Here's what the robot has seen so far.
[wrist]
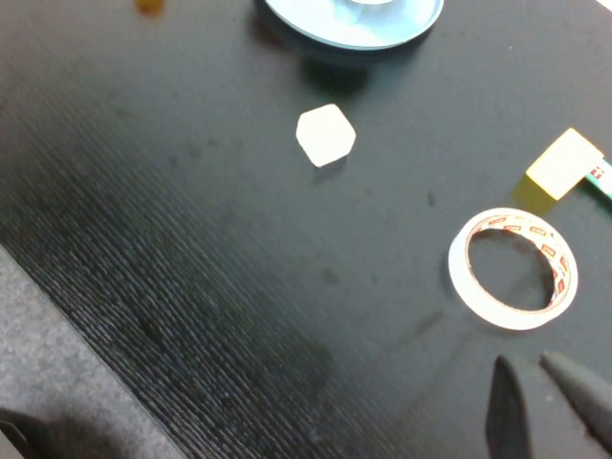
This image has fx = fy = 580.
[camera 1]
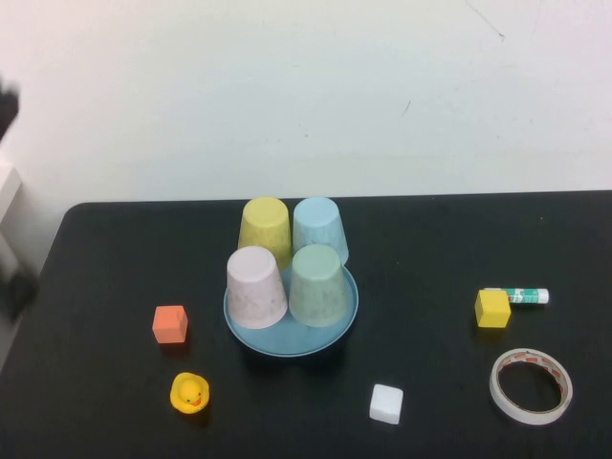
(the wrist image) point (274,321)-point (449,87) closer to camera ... point (274,321)
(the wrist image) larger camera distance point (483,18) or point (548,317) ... point (483,18)
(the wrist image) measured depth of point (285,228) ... 0.429 m
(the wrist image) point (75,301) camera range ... 0.379 m
